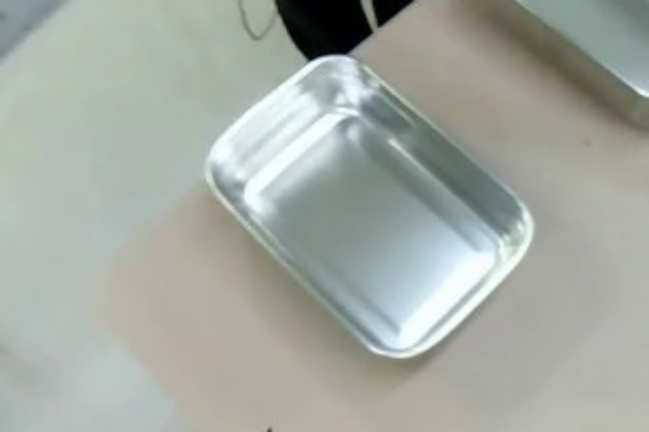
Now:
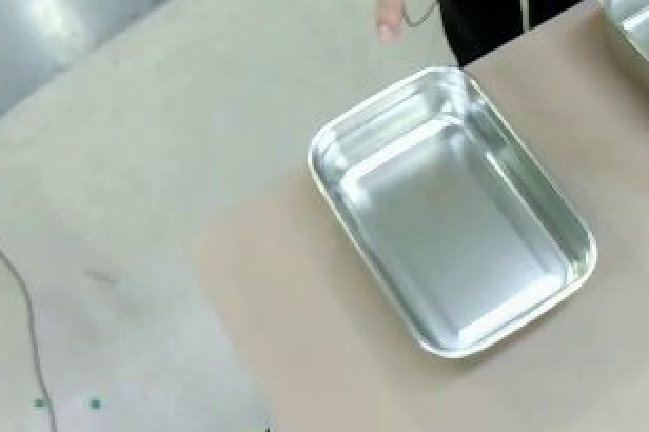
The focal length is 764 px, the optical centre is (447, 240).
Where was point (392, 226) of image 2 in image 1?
[306, 231]
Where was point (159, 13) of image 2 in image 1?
[1, 67]
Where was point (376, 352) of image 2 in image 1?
[318, 368]
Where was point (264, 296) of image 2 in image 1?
[187, 333]
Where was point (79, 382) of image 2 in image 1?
out of view
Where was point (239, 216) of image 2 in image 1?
[142, 254]
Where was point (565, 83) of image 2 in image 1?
[454, 55]
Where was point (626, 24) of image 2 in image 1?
out of view
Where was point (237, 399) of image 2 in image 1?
out of view
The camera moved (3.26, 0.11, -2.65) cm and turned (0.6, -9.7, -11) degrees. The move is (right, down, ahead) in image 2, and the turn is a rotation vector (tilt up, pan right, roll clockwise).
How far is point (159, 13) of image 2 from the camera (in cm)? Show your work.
Match in image 1: (1, 67)
Lens distortion: too large to triangulate
Depth ~ 177.9 cm
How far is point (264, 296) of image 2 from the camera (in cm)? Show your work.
Match in image 1: (187, 333)
Lens distortion: too large to triangulate
Depth ~ 52.6 cm
